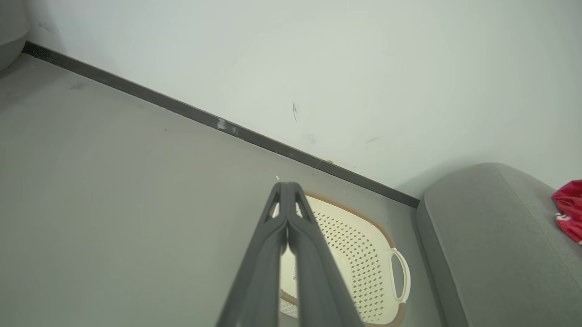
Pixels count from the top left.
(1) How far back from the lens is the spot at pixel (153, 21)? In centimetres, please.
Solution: It's 53.5 centimetres away.
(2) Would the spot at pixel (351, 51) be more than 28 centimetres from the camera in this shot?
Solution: Yes.
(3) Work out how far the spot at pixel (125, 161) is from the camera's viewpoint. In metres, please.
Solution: Looks like 0.527 metres.
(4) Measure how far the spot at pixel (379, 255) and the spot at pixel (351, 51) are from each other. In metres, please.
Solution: 0.473 metres or so.
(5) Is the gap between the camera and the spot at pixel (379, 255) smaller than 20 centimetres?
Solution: No.
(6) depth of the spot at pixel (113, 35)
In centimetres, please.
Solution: The depth is 56.9 centimetres.
